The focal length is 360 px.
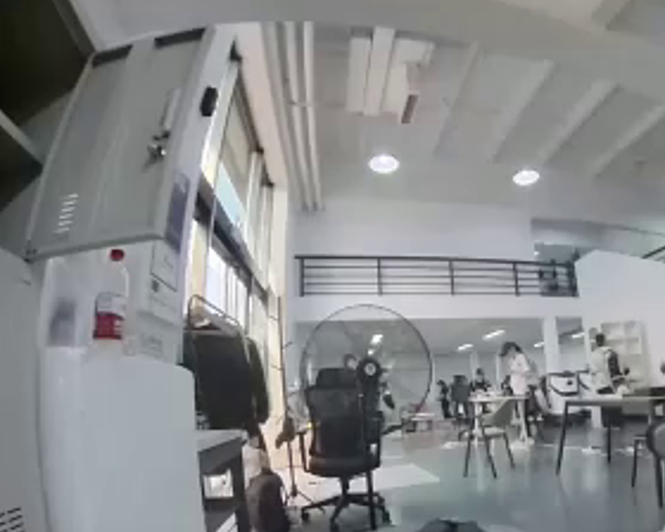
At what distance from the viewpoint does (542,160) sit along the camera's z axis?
550.1 centimetres

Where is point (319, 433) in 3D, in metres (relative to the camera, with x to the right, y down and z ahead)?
(-0.144, 1.222, 2.520)

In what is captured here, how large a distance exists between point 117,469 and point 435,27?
1757 millimetres

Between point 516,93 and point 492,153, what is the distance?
1.211 m

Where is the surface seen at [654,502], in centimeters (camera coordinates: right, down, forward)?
(194.4, 142.1, 129.8)

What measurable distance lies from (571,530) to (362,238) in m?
5.980

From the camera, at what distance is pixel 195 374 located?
1944 mm

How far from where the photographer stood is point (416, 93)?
15.492 feet

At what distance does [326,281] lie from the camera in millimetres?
6781

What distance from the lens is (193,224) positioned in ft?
10.569

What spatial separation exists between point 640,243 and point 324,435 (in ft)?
22.045

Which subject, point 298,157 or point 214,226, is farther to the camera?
point 298,157

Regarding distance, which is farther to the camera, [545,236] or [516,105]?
[545,236]

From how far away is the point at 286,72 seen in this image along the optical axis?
463.0 cm

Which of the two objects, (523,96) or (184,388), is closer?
(184,388)

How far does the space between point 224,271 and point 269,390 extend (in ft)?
5.626

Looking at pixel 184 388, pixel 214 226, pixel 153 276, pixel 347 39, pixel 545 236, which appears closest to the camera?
pixel 184 388

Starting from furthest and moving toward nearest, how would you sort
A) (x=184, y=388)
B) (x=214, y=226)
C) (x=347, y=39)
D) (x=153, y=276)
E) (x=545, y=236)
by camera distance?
(x=545, y=236), (x=347, y=39), (x=214, y=226), (x=153, y=276), (x=184, y=388)

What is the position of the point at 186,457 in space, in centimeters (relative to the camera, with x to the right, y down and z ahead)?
(-40.3, 46.6, 86.1)

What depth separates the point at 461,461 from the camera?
344.1 cm

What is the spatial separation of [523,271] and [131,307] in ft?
20.190

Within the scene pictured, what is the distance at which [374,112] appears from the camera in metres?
5.394

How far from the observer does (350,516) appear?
7.176 ft
